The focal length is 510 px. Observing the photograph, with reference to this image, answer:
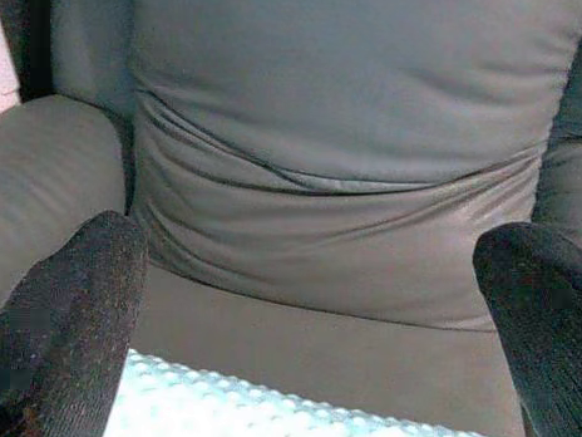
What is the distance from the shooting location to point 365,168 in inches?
21.17

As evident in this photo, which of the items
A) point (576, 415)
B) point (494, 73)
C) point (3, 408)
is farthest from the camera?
point (494, 73)

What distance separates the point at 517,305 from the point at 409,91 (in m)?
0.44

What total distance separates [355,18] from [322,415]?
352 mm

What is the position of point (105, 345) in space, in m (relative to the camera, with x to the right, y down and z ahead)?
(-0.029, 0.020, 0.078)

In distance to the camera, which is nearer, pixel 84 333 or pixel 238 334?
pixel 84 333

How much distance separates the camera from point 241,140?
55.1 centimetres

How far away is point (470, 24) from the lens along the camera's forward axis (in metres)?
0.47

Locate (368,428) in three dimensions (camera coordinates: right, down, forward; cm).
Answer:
(5.7, 15.6, 37.9)

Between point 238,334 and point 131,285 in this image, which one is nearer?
point 131,285

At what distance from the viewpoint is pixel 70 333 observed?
6.5 cm

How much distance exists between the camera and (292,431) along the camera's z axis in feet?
1.20

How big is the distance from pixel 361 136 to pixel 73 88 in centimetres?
43.2

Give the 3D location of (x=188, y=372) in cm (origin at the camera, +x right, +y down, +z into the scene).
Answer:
(-8.6, 12.8, 41.9)

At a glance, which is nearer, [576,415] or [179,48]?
[576,415]

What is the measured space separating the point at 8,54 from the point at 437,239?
60.8 cm

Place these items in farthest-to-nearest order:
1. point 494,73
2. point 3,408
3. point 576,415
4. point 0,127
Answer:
point 0,127
point 494,73
point 576,415
point 3,408

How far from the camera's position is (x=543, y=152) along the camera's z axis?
575 mm

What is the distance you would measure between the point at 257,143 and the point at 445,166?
0.665ft

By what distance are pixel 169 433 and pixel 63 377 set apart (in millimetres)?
328

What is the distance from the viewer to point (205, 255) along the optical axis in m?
0.61

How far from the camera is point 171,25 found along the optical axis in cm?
54.2

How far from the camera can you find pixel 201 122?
562 mm
